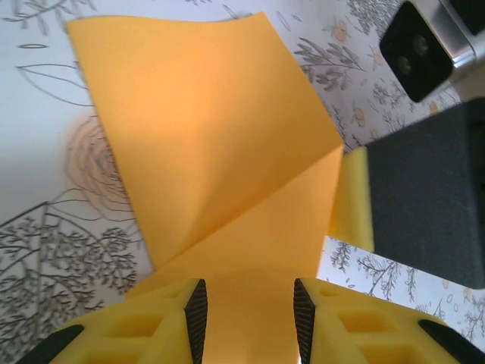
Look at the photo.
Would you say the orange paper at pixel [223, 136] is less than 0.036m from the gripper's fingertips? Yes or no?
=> no
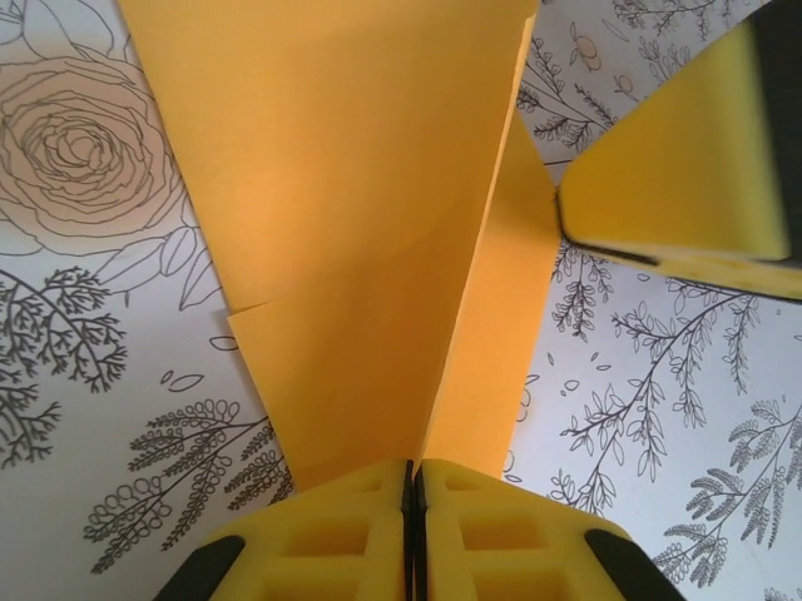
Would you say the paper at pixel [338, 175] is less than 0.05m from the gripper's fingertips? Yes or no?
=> no
